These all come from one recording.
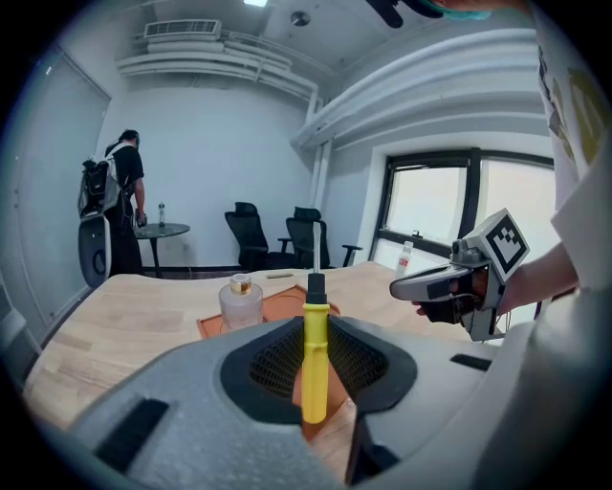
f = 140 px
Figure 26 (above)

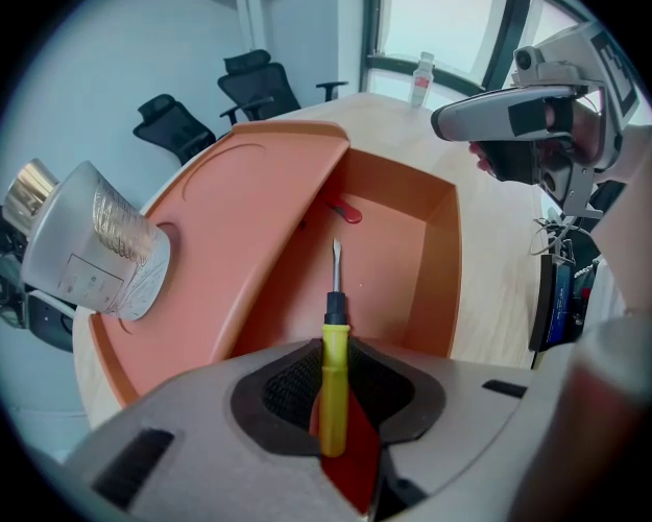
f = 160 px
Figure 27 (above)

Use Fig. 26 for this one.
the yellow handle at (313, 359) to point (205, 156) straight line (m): 2.19
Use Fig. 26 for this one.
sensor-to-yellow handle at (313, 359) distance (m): 0.09
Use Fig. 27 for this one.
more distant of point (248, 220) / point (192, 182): point (192, 182)
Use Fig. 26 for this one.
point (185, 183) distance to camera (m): 1.36
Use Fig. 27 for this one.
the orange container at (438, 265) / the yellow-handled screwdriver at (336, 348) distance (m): 0.09
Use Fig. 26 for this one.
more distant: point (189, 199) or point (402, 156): point (189, 199)
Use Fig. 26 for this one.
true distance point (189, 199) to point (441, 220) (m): 2.72
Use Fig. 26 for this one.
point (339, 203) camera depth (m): 1.74
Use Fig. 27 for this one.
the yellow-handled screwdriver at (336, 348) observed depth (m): 0.10
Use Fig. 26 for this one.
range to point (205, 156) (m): 1.39
